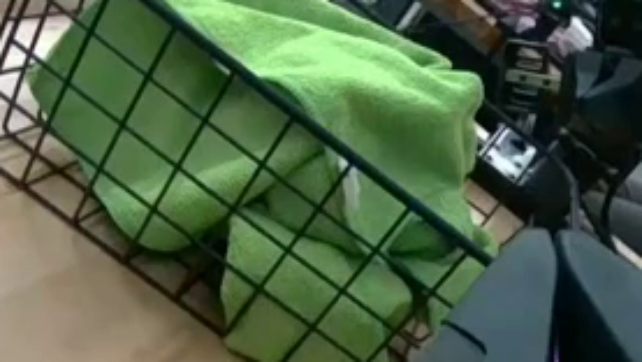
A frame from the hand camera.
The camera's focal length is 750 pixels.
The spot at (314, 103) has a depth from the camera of 36.6 cm.
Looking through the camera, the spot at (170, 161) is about 37.2 cm away.
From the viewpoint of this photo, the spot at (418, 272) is 37.5 cm away.
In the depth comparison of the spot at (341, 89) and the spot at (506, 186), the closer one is the spot at (341, 89).
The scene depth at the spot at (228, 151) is 38.0 cm.
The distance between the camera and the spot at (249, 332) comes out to 36.7 cm.
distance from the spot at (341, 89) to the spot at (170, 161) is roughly 8.6 cm
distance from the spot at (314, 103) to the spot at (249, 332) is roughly 11.1 cm
